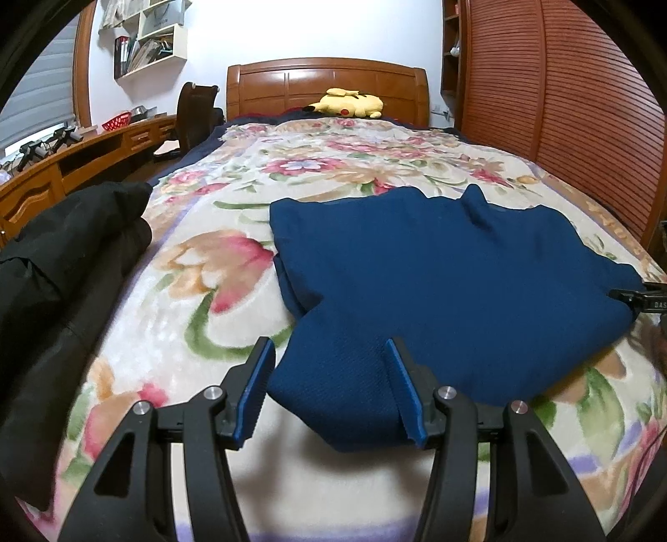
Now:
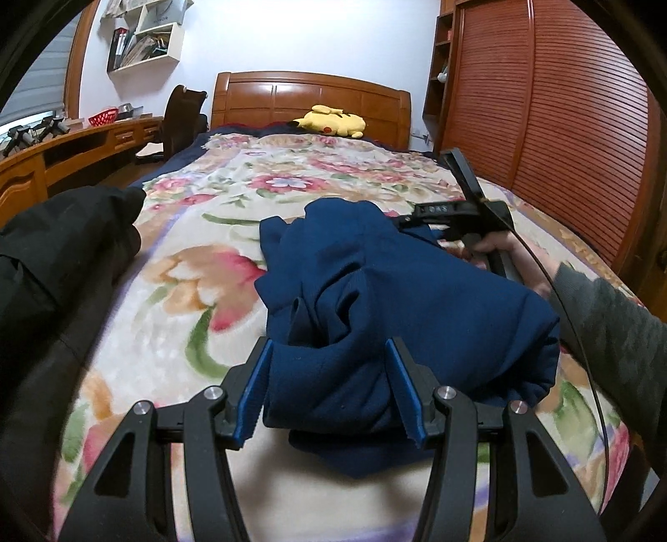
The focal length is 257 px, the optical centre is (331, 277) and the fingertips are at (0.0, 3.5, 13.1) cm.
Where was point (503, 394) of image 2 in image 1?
[527, 381]
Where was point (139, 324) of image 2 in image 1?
[144, 310]
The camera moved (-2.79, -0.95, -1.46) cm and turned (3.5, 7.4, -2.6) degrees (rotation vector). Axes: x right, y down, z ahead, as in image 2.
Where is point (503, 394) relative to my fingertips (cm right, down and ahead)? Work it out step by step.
Match in image 1: (527, 381)
Lens distortion: too large to triangulate
Estimated depth ~ 14.5 cm
Right of the camera ~ 12.8 cm
Down from the camera ~ 8.7 cm
From the fingertips = (right, down, depth) - fingertips = (12.8, 8.7, 14.5) - (0.0, 3.5, 13.1) = (12.8, 5.2, 1.4) cm
If I closed now, would that point be between the fingertips? no
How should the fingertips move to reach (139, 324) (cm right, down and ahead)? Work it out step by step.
Match in image 1: (144, 310)
Lens distortion: noticeable, but triangulation still works here
Without the rotation = (144, 310) rotated by (-3.5, -7.4, 2.6) degrees = (83, 320)
Shift in x = 83 - 139 = -56 px
Pixels from centre = 83 - 331 = -248 px
Depth = (focal length * move right - pixels from centre * move ahead) / shift = (257 * (-2.79) - (-248) * (-1.46)) / (-56) = (-717.03 - 362.08) / (-56) = -1079.11 / (-56) = 19.3 cm
Right of the camera ~ -18.5 cm
Down from the camera ~ 4.5 cm
From the fingertips = (right, down, depth) - fingertips = (-18.5, 4.5, 19.3) - (0.0, 3.5, 13.1) = (-18.5, 1.0, 6.2) cm
If I closed now, would that point be between the fingertips? no
